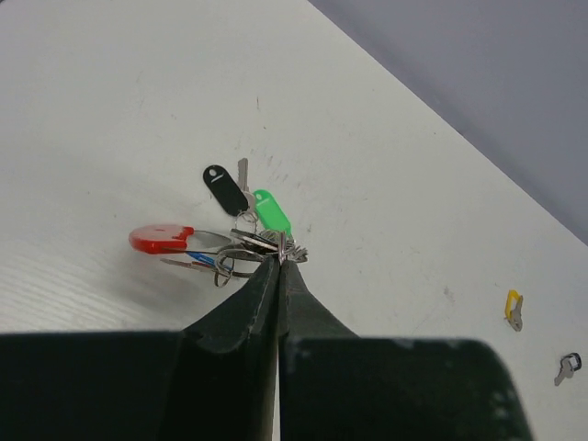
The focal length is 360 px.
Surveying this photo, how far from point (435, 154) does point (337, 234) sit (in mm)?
223

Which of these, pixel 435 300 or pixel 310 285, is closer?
pixel 310 285

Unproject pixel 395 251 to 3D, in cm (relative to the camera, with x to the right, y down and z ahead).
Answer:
(11.1, 2.8, 38.6)

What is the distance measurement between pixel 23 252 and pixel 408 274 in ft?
1.103

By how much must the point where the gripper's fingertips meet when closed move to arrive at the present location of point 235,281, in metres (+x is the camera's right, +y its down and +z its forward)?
(-0.039, 0.027, 0.132)

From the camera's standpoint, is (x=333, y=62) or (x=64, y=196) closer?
(x=64, y=196)

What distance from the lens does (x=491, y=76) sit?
18.16 inches

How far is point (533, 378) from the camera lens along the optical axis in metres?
0.442

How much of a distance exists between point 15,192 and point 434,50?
0.470 meters

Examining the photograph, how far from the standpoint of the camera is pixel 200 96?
32.1 centimetres

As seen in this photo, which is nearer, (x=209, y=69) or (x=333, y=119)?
(x=209, y=69)

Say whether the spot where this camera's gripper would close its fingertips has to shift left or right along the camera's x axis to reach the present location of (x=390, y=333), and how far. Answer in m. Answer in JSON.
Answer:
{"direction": "right", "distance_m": 0.100}

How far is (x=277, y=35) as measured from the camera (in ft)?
1.297

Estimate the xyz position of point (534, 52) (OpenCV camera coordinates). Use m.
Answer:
(0.286, -0.203, 0.421)

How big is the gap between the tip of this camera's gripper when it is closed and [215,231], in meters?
0.151

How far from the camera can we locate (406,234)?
40.4 centimetres

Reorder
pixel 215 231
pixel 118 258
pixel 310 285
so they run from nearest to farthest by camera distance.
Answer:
pixel 118 258
pixel 215 231
pixel 310 285

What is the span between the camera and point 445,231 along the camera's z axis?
1.449 ft

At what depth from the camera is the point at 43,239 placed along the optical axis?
227mm

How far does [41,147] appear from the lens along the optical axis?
0.797 feet

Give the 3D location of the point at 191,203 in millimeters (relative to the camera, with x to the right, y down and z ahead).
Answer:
(-79, -17, 285)

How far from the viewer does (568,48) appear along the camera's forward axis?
407 mm

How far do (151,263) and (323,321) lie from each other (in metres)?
0.203

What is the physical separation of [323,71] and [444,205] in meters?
0.223

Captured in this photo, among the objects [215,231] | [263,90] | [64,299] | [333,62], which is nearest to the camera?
[64,299]

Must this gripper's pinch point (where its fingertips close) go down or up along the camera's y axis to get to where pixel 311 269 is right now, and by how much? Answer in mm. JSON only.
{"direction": "down", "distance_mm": 23}

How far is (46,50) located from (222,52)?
14.7 centimetres
